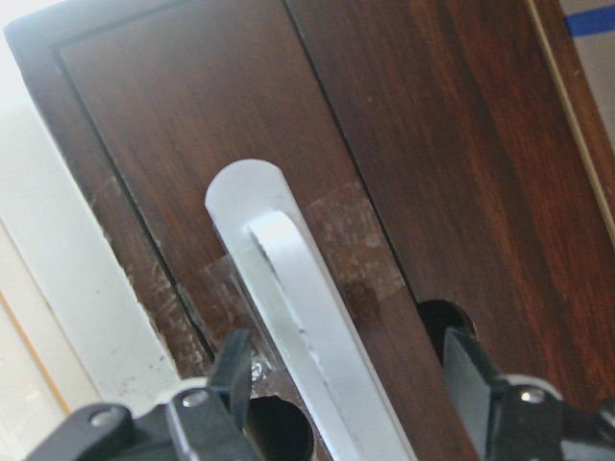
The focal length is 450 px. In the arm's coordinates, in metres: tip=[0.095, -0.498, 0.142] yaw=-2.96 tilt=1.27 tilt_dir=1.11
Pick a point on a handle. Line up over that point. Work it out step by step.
Handle: pixel (287, 279)
Where the gripper would land: (347, 337)
Error right in the picture ≈ -0.016 m
Error up in the picture ≈ 0.035 m
Picture right, in the arm's axes = (cos(yaw), sin(yaw)) = (cos(-2.96), sin(-2.96)) = (-0.984, -0.181)
Picture up, in the arm's axes = (-sin(yaw), cos(yaw)) = (0.181, -0.984)
Move = error right · picture right + error up · picture up = -0.016 · (-0.984, -0.181) + 0.035 · (0.181, -0.984) = (0.022, -0.032) m
Target = tip + move = (0.095, -0.498) + (0.022, -0.032) = (0.117, -0.530) m
Length of the move = √(0.022² + (-0.032)²) = 0.039 m
Lined up before moving (within 0.02 m)? 0.039 ≥ 0.02, so no
